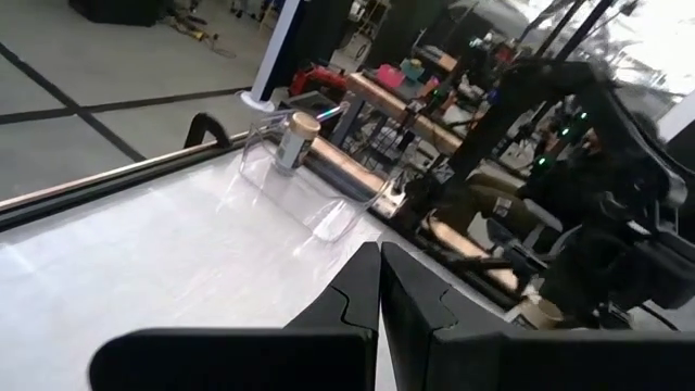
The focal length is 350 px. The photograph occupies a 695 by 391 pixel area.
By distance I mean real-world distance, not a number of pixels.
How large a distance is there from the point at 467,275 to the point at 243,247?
1.553ft

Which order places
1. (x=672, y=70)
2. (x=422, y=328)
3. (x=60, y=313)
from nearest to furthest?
(x=422, y=328), (x=60, y=313), (x=672, y=70)

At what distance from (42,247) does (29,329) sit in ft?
0.33

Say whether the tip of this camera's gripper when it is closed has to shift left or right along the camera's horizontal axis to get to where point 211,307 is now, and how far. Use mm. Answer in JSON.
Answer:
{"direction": "left", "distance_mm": 180}

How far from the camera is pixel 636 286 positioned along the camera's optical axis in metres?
0.41

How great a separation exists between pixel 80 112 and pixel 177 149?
52.1cm

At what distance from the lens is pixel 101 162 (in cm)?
171.8

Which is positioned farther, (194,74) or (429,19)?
(429,19)

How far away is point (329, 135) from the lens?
209.0 cm

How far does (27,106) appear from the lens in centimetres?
176.5

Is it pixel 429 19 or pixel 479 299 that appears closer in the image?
pixel 479 299

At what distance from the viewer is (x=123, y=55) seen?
260.8 cm

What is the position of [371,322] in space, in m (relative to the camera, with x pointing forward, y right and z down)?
(0.060, 0.004, 0.021)

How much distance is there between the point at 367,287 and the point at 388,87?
6.459ft

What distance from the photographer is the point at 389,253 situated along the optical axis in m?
0.09

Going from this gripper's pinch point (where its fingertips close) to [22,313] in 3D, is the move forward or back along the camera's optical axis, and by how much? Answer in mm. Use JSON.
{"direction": "forward", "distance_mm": 223}

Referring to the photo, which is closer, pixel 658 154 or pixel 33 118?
pixel 658 154

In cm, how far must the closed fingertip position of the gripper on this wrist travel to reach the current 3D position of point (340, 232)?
56.2

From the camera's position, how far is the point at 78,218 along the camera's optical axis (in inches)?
17.03

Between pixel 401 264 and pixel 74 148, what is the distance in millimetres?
2127

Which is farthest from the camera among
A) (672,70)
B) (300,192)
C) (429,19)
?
(672,70)

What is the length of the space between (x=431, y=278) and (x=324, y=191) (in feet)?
2.23

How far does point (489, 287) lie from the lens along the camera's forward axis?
74.9cm

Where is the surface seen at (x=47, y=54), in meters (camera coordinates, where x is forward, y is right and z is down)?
(2.172, -1.886, -0.897)

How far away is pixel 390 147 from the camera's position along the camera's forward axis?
2.88 m

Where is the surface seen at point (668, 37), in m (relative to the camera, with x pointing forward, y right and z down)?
(3.663, 3.348, -1.692)

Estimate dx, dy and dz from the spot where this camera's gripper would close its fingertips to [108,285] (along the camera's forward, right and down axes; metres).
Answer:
(0.280, -0.280, 0.078)
